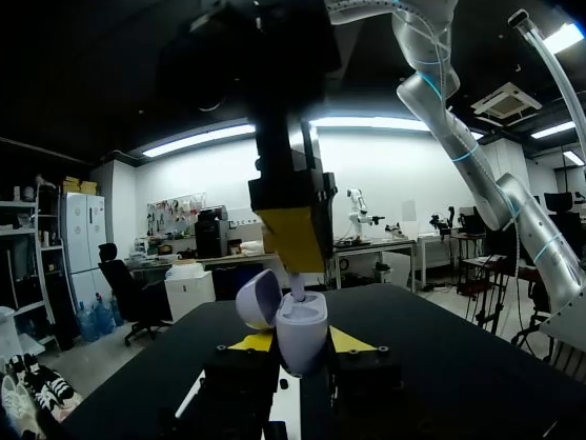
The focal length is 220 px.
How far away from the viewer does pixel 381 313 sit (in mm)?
465

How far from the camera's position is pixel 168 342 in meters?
0.388

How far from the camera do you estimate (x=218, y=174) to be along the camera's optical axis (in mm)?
3277

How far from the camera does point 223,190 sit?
3236 millimetres

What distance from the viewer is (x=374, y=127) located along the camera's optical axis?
10.842 ft

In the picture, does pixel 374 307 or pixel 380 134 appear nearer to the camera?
pixel 374 307

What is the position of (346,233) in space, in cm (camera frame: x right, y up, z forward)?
(75.7, -18.0, 307.9)

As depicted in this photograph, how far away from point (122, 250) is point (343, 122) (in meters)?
3.892

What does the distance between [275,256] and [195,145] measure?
2.398m

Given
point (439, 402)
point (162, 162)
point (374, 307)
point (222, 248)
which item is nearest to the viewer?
point (439, 402)

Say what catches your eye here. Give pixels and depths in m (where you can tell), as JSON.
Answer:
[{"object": "earbud", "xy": [296, 287], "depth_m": 0.108}, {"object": "lid", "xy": [259, 298]}]

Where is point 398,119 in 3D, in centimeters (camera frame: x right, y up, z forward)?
(144.2, 146.4, 266.0)

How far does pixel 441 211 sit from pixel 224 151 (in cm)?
364.3

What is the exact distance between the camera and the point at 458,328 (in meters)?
0.300

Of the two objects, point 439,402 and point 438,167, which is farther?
point 438,167

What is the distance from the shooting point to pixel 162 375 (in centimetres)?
26.1

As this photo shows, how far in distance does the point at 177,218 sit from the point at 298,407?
355.5cm

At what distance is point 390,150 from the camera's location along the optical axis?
323.7 cm
